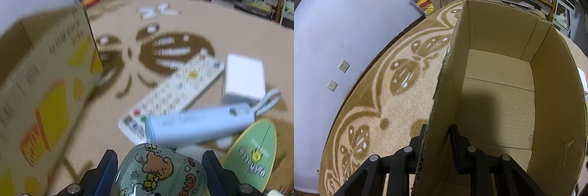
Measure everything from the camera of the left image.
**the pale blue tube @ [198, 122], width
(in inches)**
1.2 inches

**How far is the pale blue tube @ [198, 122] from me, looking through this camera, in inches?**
6.0 inches

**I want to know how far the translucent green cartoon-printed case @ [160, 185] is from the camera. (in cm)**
9.5 centimeters

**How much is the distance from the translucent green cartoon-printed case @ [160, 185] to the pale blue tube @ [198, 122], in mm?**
72 millimeters

